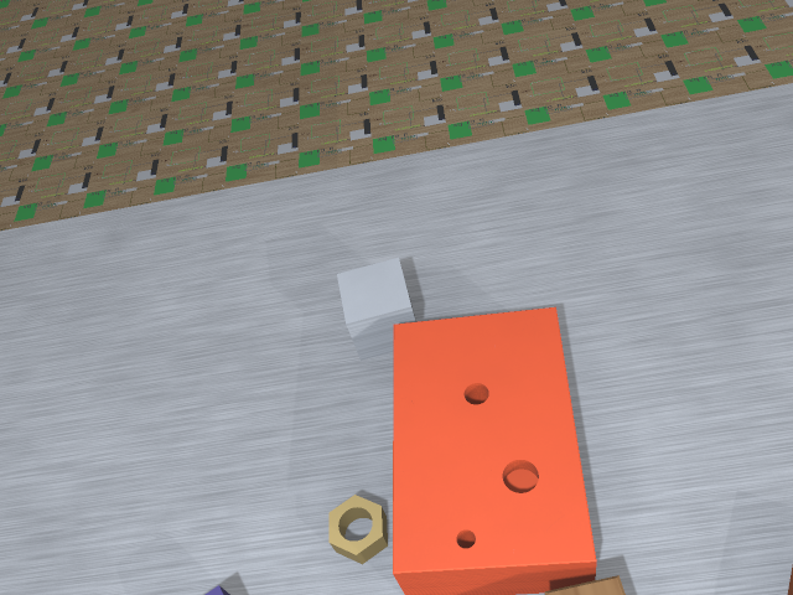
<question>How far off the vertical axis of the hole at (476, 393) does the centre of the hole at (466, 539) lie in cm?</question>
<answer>approx. 7.0 cm</answer>
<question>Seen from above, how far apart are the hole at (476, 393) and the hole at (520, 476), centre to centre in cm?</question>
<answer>approx. 4.6 cm</answer>
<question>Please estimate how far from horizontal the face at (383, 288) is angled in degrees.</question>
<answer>approx. 0°</answer>
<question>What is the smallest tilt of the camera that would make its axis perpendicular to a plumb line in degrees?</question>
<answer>approx. 51°</answer>
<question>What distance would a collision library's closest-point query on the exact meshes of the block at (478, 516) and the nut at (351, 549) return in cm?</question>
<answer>approx. 0.9 cm</answer>
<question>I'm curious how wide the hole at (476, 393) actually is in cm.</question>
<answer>approx. 1.2 cm</answer>
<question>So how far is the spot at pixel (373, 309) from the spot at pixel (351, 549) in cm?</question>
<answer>approx. 12.4 cm</answer>
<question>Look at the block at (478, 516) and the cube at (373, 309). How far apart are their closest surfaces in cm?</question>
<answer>approx. 1.0 cm</answer>
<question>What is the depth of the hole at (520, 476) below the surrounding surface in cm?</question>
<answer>approx. 1.0 cm</answer>
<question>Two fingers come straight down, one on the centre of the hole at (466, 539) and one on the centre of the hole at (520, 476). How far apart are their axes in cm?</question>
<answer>approx. 3.7 cm</answer>
